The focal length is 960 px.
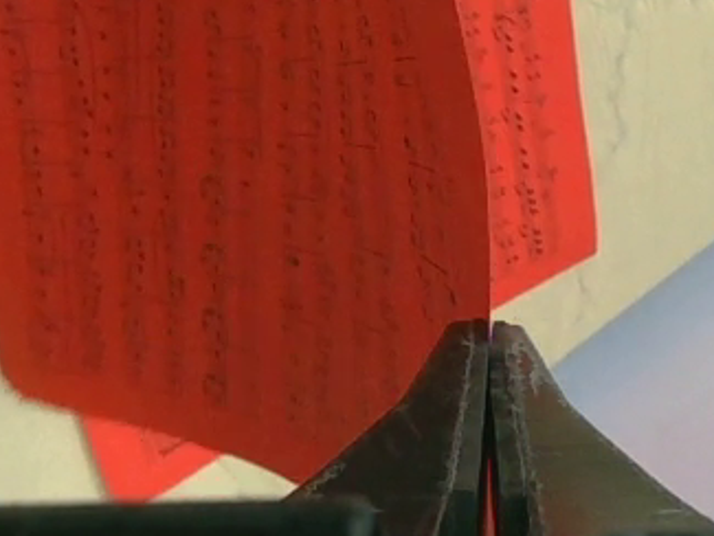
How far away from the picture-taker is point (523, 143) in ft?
1.628

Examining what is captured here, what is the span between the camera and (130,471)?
419 mm

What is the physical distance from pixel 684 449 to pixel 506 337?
0.407 m

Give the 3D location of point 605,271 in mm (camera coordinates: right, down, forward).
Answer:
(149, 2, 559)

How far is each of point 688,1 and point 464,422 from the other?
51.4 cm

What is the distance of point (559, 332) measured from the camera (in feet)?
1.806

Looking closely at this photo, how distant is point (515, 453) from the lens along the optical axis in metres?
0.090

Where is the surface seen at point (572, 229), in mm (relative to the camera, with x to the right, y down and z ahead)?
(123, -22, 532)

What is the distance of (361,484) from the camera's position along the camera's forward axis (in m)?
0.085

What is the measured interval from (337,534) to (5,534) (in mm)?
12

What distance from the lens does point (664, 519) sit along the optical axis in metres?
0.070

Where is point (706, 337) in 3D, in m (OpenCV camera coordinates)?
(0.216, 0.043, 0.570)

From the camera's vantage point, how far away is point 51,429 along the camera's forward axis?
1.300ft

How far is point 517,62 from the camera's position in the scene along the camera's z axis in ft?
1.579

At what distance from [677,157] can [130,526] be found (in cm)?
58.0

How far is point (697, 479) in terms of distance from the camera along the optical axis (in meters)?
0.476
